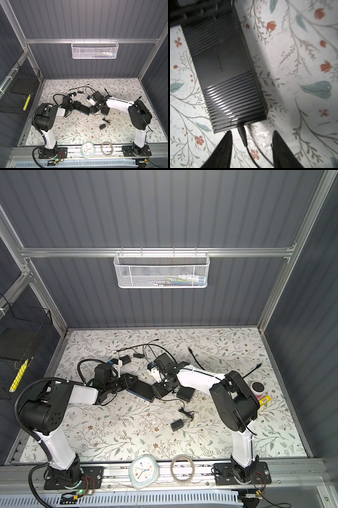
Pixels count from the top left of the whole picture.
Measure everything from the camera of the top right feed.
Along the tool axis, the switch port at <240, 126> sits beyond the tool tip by 0.01 metres.
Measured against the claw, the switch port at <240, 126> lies left.
